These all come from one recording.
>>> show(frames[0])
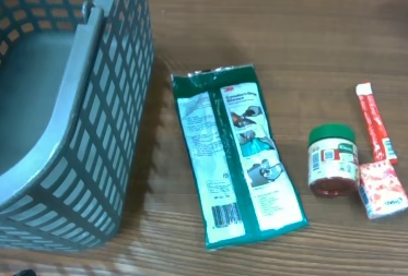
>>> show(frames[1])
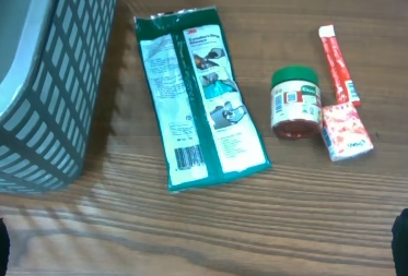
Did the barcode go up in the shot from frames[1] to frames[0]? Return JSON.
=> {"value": "no"}
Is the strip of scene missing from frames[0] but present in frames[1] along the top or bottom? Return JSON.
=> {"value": "bottom"}
